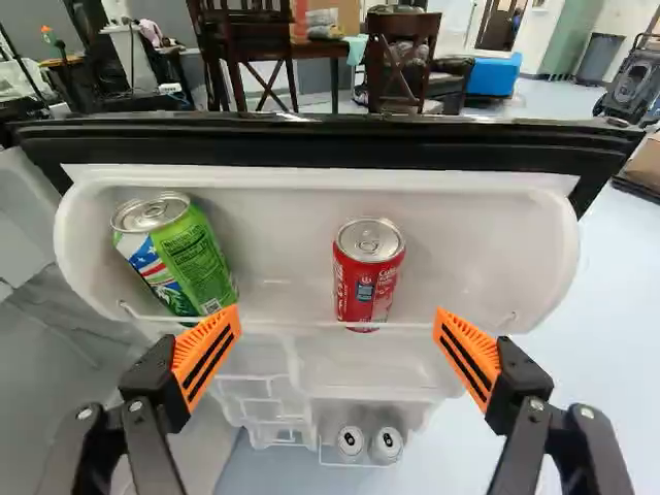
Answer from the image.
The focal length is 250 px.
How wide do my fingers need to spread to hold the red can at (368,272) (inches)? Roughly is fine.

2 inches

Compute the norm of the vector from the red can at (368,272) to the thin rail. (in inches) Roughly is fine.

4 inches

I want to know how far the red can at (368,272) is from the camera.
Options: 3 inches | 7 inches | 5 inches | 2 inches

7 inches

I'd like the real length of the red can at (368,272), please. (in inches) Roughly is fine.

4 inches

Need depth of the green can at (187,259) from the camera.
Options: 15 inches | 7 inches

7 inches

